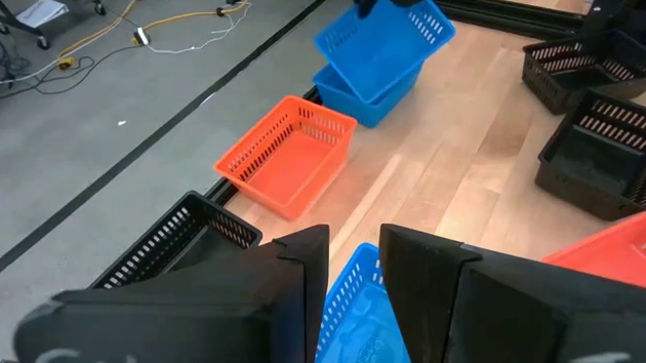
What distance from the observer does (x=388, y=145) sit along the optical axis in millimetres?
513

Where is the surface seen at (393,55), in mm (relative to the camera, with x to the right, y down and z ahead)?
(91, -163, 431)

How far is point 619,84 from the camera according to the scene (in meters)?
0.465

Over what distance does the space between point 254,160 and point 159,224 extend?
0.158m

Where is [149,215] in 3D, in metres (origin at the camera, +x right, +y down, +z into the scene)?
(-0.726, 0.144, 1.383)

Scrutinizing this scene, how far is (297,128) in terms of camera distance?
52.7 cm

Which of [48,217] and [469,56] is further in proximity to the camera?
[48,217]

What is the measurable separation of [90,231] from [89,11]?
2.071 meters

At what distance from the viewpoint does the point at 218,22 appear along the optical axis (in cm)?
243.0

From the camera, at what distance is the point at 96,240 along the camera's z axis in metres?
1.331

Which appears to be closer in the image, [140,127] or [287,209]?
[287,209]

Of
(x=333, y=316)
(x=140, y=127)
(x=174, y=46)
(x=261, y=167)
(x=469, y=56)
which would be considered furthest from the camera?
(x=174, y=46)

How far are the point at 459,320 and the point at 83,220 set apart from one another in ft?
5.564

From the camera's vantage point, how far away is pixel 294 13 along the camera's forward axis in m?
2.436

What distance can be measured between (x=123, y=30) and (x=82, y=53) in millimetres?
327

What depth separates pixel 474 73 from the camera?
0.595 meters

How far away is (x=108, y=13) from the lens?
2490mm

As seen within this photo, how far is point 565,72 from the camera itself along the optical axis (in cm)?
55.0

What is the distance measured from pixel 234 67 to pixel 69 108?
967mm

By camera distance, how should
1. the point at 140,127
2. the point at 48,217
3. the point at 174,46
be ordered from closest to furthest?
1. the point at 48,217
2. the point at 140,127
3. the point at 174,46

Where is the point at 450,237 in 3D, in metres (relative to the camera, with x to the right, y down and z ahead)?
(0.155, 0.068, 0.401)

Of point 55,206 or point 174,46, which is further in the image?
point 174,46

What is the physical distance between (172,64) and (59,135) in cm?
75.8
